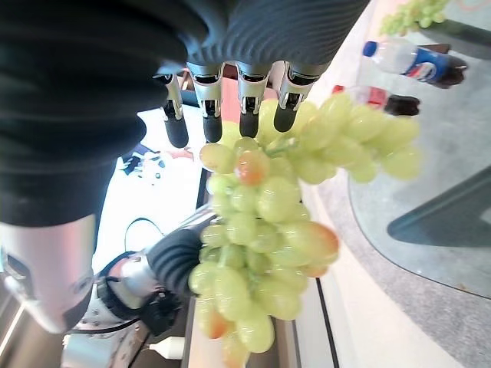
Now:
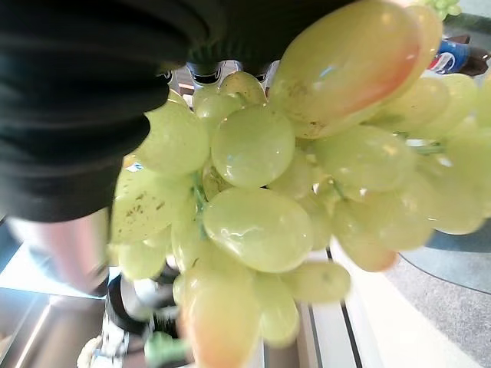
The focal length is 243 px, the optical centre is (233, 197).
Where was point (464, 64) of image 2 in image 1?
[443, 73]
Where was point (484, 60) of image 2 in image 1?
[461, 71]
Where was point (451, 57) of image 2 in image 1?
[432, 67]
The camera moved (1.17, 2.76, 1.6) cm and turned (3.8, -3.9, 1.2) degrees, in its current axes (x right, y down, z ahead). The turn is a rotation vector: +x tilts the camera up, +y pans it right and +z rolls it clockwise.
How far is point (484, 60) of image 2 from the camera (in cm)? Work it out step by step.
In image 1: (461, 71)
Lens distortion: too large to triangulate
Depth by eye ≈ 46.8 cm
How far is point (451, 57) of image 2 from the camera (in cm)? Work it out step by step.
In image 1: (432, 67)
Lens distortion: small
With the camera's turn undone = (432, 67) rotated by (-3.8, 3.9, -1.2) degrees = (451, 76)
Parallax in y = 76 − 57 = 19 px
Pixels from centre = 76 − 197 = -121 px
Depth = (focal length × move down − pixels from centre × move ahead) ÷ parallax = (243 × 2.76 − (-121) × 1.6) ÷ 19 = (670.68 − (-193.6)) ÷ 19 = 864.28 ÷ 19 = 45.5 cm
